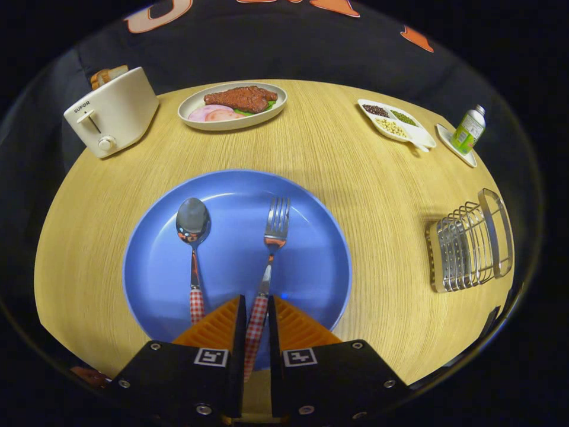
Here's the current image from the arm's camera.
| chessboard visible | No. |
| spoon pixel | x=194, y=241 |
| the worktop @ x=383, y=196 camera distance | 21.8 cm. |
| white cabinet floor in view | No. |
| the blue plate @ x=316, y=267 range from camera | 16.2 cm. |
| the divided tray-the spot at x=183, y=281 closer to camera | The spot at x=183, y=281. |
